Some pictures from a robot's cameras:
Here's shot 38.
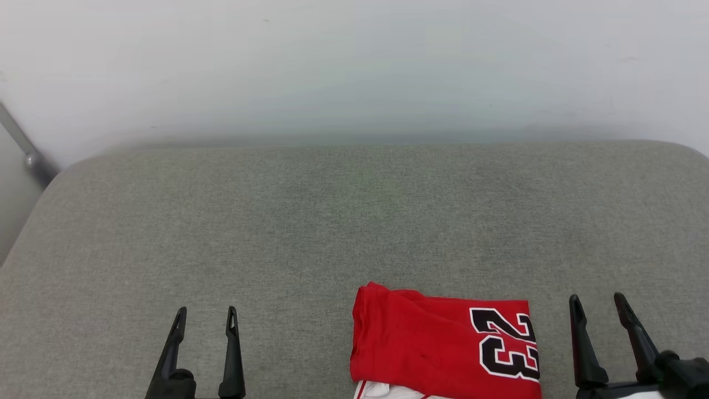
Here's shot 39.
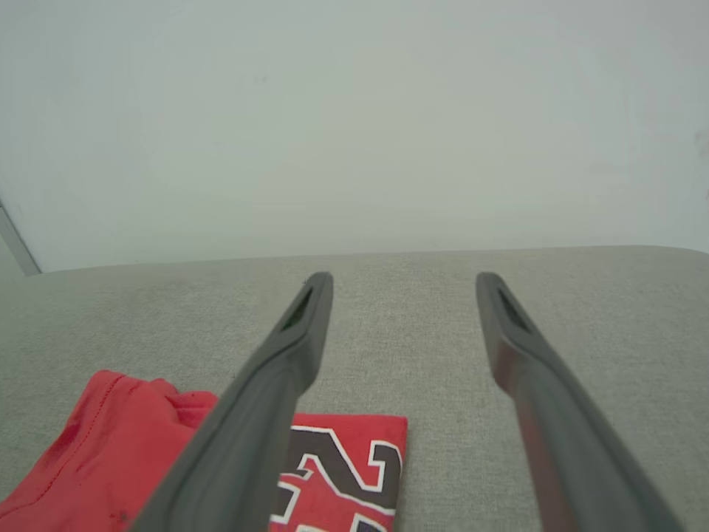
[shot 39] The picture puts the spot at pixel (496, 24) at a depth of 49.1 cm.
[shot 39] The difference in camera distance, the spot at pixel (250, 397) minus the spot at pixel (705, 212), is -44.2 cm.
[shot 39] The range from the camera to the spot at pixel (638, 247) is 44.0 cm.
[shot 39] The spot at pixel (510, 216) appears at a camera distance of 59.8 cm.
